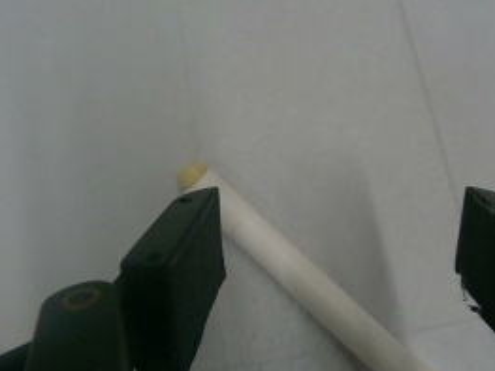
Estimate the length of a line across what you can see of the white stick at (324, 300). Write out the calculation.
True span ≈ 1.3 cm
Edge pixels: (312, 314), (337, 286)
Span in pixels = √((337 − 312)² + (314 − 286)²) = 38 px
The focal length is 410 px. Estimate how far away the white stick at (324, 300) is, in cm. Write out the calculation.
Depth = focal length × true span / span in pixels = 410 × 1.3 / 38 = 14.0 cm
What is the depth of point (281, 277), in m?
0.137
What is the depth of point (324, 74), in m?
0.163
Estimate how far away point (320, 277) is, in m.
0.135
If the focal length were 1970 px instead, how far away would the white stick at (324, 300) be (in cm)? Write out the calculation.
Depth = focal length × true span / span in pixels = 1970 × 1.3 / 38 = 67.4 cm
